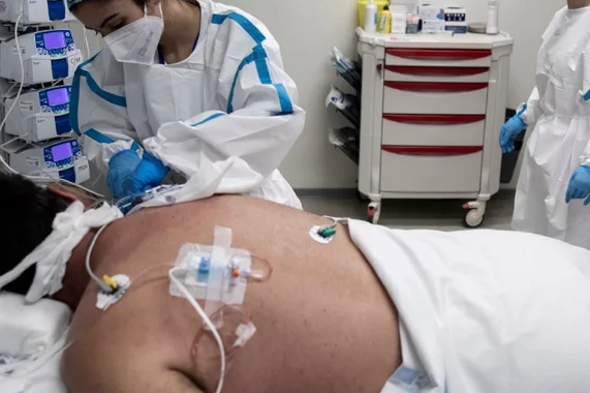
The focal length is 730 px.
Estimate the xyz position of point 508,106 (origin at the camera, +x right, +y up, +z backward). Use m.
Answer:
(1.21, 0.51, -4.13)

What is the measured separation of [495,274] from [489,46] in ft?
7.68

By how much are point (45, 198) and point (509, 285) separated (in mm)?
919

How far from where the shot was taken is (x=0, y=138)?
2.74 m

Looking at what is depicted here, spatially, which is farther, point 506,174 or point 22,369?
point 506,174

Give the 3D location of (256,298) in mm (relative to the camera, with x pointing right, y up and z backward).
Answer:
(-65, -173, -1246)

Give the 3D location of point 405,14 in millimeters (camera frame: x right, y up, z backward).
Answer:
(556, 910, -3672)

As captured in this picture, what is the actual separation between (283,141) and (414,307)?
2.14 ft

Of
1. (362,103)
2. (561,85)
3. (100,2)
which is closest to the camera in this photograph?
(100,2)

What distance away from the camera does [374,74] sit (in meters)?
3.55

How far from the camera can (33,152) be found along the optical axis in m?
2.72

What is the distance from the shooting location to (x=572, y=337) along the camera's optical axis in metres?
1.26

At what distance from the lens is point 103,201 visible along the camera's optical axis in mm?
1747

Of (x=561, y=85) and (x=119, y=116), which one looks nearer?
(x=119, y=116)

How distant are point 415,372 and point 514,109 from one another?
10.3 feet

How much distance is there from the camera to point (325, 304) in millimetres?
1276

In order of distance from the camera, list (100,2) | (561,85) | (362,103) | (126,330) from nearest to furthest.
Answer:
(126,330) < (100,2) < (561,85) < (362,103)

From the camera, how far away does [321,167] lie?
4.19 metres

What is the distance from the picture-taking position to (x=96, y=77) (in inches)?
78.3

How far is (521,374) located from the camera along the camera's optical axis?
124 centimetres

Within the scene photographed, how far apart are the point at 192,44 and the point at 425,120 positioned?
1987 millimetres

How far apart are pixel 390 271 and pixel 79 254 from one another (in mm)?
612

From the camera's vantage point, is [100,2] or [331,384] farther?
[100,2]
